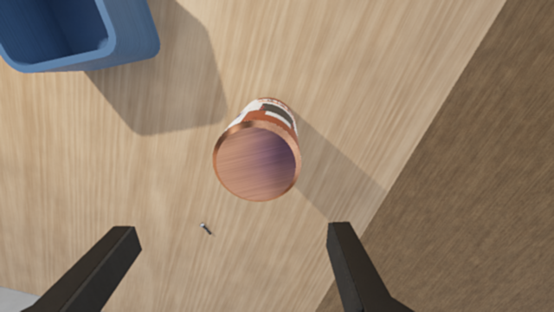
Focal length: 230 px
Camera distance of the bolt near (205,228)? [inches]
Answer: About 13.2 in
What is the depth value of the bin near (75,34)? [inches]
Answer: About 9.6 in
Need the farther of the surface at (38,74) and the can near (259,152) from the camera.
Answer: The surface at (38,74)
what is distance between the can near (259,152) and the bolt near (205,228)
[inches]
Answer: About 8.9 in
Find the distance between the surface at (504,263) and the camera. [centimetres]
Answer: About 137.7 cm
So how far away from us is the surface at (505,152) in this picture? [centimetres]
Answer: About 111.5 cm
